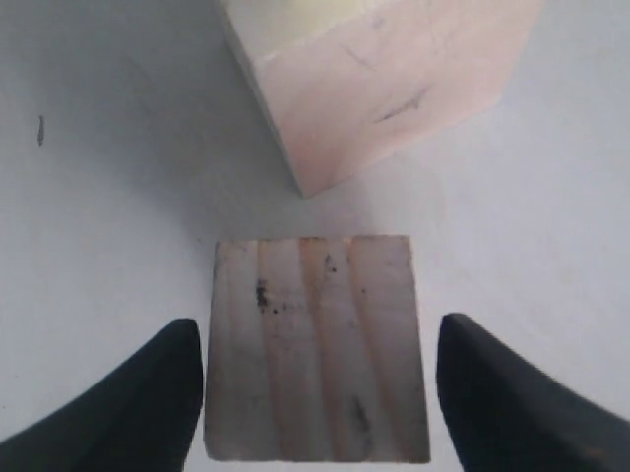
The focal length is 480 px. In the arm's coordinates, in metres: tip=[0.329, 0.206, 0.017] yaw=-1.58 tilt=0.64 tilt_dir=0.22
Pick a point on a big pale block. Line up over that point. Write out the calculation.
Big pale block: at (316, 379)
Spot straight below the gripper: (319, 353)
Offset right in the image ≈ 0.001 m
Offset up in the image ≈ -0.006 m
Image right, in the arm's axes = (cos(yaw), sin(yaw)) = (cos(-1.58), sin(-1.58)) = (-0.009, -1.000)
Image up, in the arm's axes = (-sin(yaw), cos(yaw)) = (1.000, -0.009)
Move = offset right × image right + offset up × image up = 0.001 × (-0.009, -1.000) + (-0.006) × (1.000, -0.009) = (-0.006, -0.001) m
Target = tip + move = (0.329, 0.206) + (-0.006, -0.001) = (0.323, 0.205) m
Length of the move = √((-0.006)² + (-0.001)²) = 0.006 m
Lined up before the move (within 0.02 m)? 0.006 < 0.02, so yes
